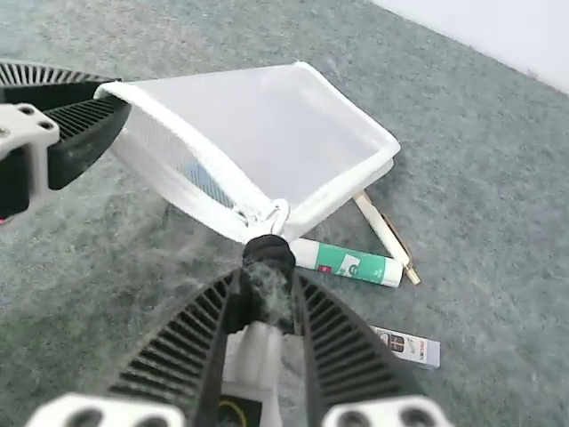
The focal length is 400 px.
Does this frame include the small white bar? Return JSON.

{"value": true}

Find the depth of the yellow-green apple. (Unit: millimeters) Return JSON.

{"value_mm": null}

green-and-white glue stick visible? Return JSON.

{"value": true}

